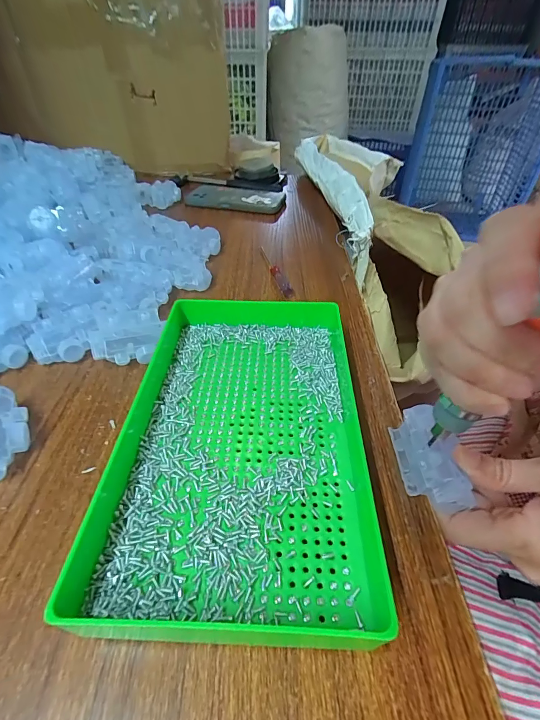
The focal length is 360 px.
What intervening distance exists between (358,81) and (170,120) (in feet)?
5.486

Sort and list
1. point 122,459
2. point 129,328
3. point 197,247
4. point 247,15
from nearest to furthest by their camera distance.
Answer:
point 122,459, point 129,328, point 197,247, point 247,15

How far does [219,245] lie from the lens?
474mm

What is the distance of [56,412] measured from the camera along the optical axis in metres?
0.281

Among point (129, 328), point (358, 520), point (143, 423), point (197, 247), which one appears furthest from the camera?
point (197, 247)

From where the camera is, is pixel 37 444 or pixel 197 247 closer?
pixel 37 444

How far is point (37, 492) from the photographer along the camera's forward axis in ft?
0.762

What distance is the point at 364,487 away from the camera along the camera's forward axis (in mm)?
221

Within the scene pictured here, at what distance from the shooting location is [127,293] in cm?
35.7

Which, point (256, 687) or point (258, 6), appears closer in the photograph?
point (256, 687)

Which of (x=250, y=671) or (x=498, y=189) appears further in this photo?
(x=498, y=189)

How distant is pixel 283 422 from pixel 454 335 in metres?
0.133

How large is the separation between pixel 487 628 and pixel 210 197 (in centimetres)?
63.1

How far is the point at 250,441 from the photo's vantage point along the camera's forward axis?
247 mm

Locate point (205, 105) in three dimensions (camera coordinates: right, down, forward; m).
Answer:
(-0.141, -0.552, 0.780)

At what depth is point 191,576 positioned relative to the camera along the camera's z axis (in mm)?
186

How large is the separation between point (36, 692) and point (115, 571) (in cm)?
5.3

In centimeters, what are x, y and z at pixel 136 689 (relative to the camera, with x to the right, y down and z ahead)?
(-6.0, 15.0, 16.3)

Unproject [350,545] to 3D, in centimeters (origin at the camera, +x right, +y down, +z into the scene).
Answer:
(4.4, 10.2, 19.8)

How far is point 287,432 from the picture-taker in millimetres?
253

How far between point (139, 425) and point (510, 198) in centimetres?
234.6

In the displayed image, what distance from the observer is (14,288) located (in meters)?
0.312

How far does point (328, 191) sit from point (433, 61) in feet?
6.120
